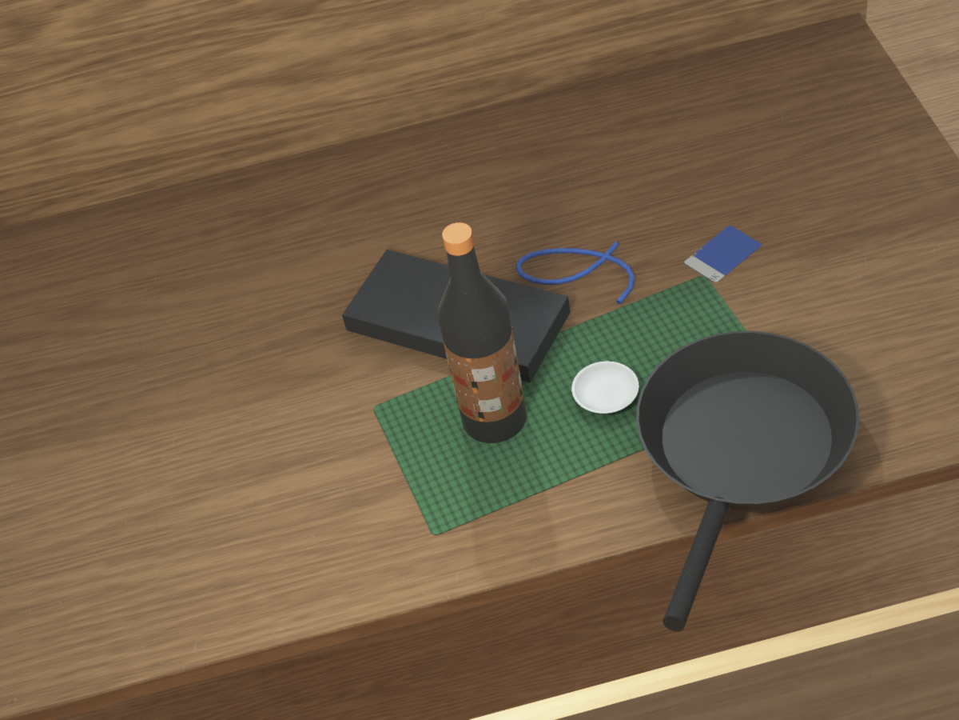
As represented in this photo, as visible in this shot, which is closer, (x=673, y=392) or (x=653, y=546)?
(x=653, y=546)

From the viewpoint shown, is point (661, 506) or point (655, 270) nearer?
point (661, 506)

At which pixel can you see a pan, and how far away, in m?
[742, 431], 1.649 m

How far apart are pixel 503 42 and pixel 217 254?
0.48 metres

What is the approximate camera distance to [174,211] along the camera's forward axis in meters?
2.02

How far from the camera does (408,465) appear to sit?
1.69 meters

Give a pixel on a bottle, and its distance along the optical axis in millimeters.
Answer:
[479,345], 1561 millimeters

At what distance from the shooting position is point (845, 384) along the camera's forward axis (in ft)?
5.33

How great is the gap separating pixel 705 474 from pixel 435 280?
1.412 ft

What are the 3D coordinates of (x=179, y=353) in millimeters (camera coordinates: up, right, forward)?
(9, -376, 1850)

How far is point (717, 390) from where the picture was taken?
5.549 ft

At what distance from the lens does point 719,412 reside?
1.67 m

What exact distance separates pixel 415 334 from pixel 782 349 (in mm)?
432

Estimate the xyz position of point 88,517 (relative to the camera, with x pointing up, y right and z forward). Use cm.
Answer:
(-18.1, -45.1, 170.0)

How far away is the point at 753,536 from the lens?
2269mm

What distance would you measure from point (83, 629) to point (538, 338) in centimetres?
60.9

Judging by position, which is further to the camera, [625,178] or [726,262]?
[625,178]

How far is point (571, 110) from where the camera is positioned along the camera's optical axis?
80.74 inches

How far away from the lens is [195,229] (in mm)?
1995
